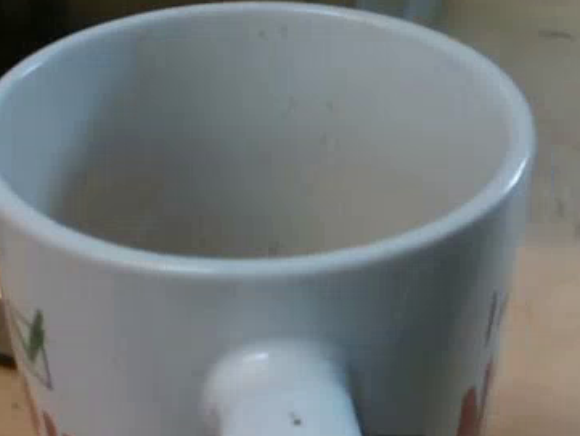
### What is the depth value of the point at (77, 164)? Tell me briefly.
Close to 17.1 centimeters.

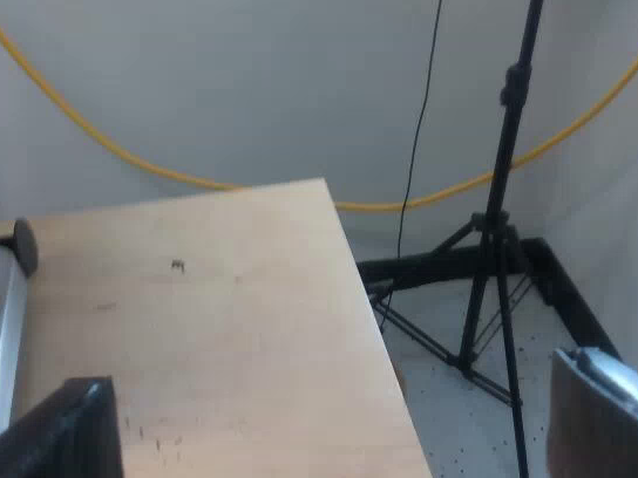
### What is the depth value of the black tripod at (513, 87)? Tell me briefly.
Close to 101.3 centimeters.

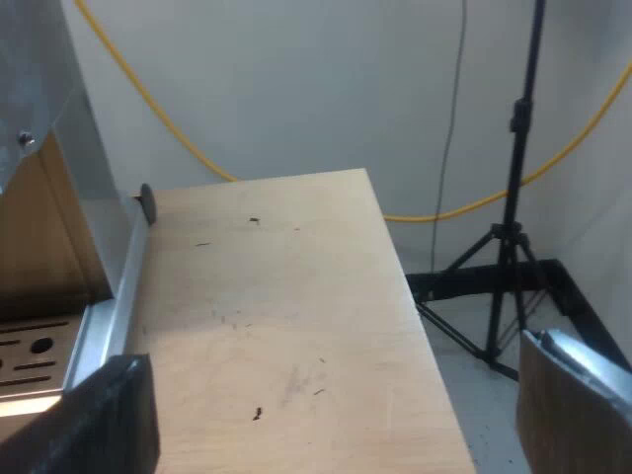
### What is the depth value of the black tripod at (509, 247)? Tell me briefly.
Close to 127.7 centimeters.

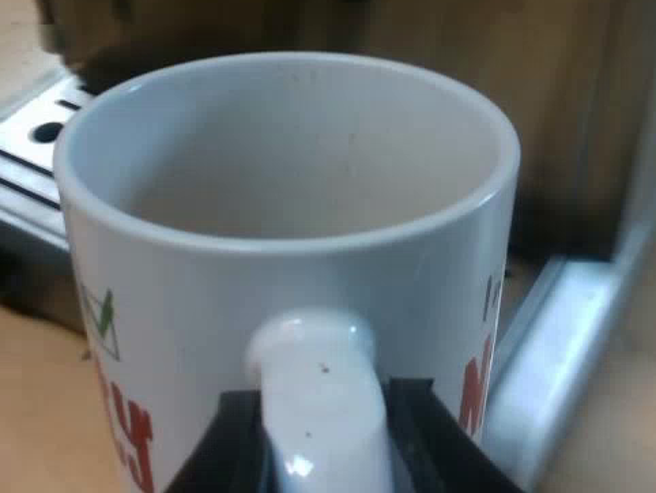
### What is the depth value of the point at (60, 105)? Tell me briefly.
Close to 44.2 centimeters.

